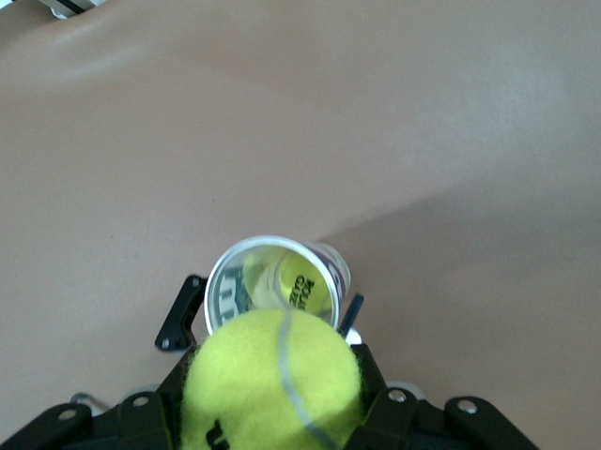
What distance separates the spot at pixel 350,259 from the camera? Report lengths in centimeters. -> 38.9 centimetres
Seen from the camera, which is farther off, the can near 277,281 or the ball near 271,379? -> The can
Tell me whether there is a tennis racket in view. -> No, there isn't.
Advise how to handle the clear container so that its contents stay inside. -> Grip its sides gently without crushing them, and keep the open end tilted upward.
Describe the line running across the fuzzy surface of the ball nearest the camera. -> It is a pale, greyish curved seam.
